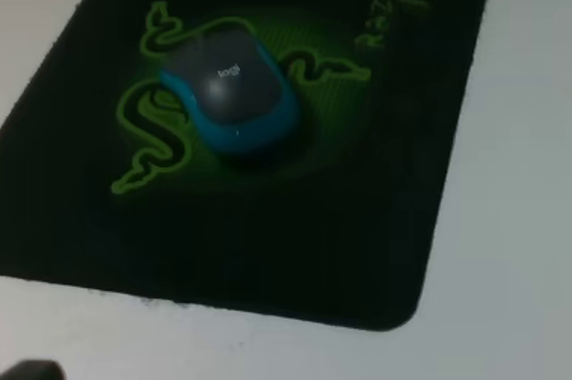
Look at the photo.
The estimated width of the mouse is 54 mm.
